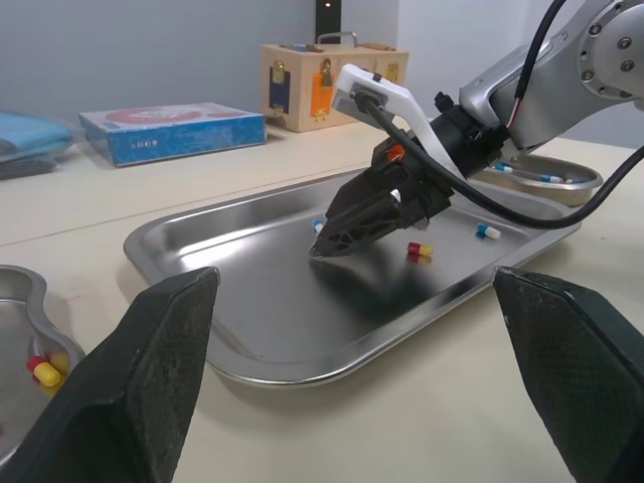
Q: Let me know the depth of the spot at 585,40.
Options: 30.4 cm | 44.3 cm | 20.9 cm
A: 20.9 cm
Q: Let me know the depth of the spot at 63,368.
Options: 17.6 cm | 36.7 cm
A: 17.6 cm
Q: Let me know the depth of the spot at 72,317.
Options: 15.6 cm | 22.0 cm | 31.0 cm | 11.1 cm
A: 22.0 cm
